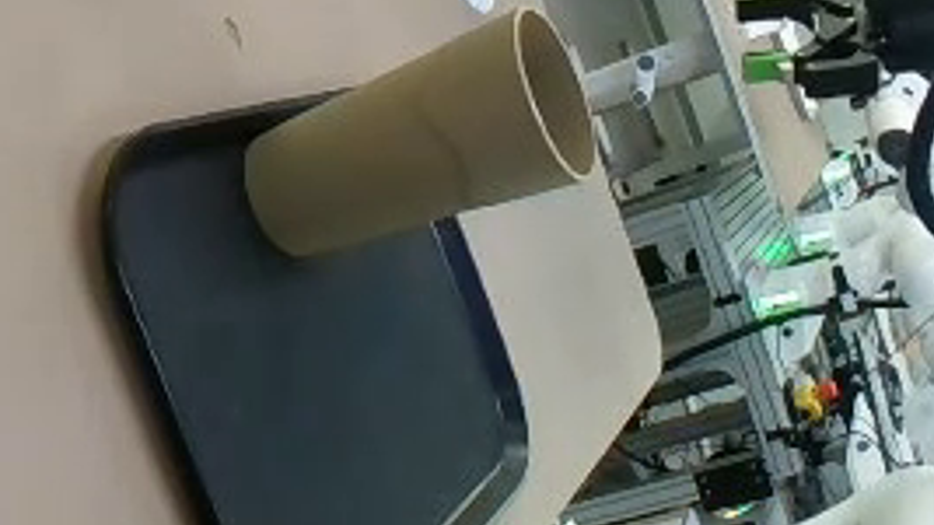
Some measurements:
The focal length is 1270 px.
Measured across, the tan cup at column 480, row 124 comes to 7 cm.
The black tray at column 341, row 397 lies at roughly 64 cm from the camera.
The estimated length of the tan cup at column 480, row 124 is 17 cm.
From the viewpoint of this photo, the tan cup at column 480, row 124 is 55 cm away.
